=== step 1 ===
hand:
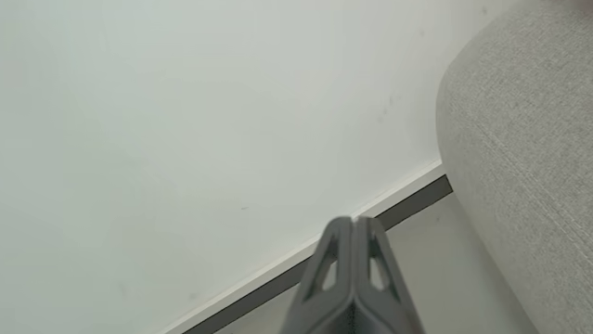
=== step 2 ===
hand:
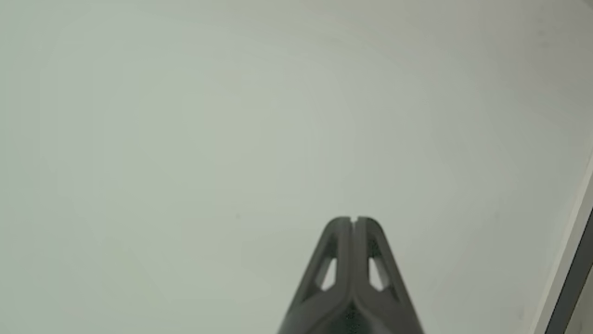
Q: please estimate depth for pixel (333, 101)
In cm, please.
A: In this image, the depth of pixel (333, 101) is roughly 64.4 cm.
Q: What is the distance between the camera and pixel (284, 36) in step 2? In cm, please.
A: Relative to the camera, pixel (284, 36) in step 2 sits at a depth of 61.5 cm.
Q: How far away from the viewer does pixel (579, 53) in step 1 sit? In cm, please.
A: Along the camera's viewing axis, pixel (579, 53) in step 1 is 28.0 cm out.
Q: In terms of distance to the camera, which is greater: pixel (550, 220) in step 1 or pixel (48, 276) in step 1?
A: Of pixel (550, 220) in step 1 and pixel (48, 276) in step 1, the one with the larger depth is pixel (48, 276) in step 1.
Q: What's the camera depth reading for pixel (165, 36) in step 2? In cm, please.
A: Pixel (165, 36) in step 2 is at a depth of 62.5 cm.
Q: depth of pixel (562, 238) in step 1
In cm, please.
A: Pixel (562, 238) in step 1 has a depth from the camera of 23.1 cm.
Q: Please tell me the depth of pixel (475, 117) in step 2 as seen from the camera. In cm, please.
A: The distance from the camera to pixel (475, 117) in step 2 is 64.1 cm.
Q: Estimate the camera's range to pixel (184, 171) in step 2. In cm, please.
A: The photo places pixel (184, 171) in step 2 at a depth of 70.1 cm.
